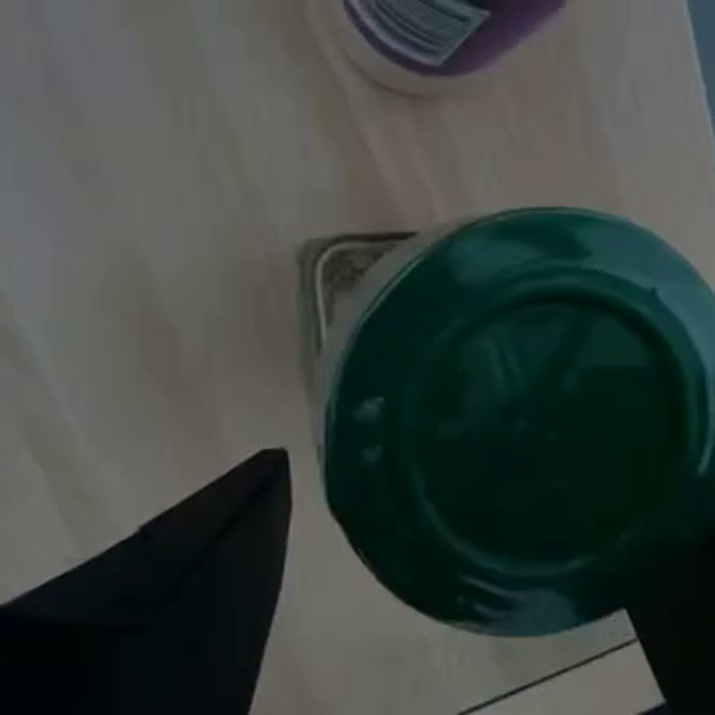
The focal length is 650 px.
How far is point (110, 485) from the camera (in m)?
0.16
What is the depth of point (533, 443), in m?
0.07
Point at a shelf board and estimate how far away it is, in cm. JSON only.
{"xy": [20, 239], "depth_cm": 14.9}
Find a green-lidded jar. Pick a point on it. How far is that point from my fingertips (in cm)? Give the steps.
Where the fingertips would meet: pixel (443, 471), depth ≈ 10.9 cm
Green-lidded jar: pixel (525, 420), depth ≈ 6.7 cm
Ahead = object depth - fingertip depth = 6.7 - 10.9 = -4.2 cm
Right of the fingertips ≈ 0.4 cm
Down from the fingertips ≈ -1.2 cm
Distance = sqrt(ahead^2 + right^2 + down^2) = sqrt((-4.2)^2 + 0.4^2 + (-1.2)^2) = 4.4 cm
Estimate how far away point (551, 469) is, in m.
0.07
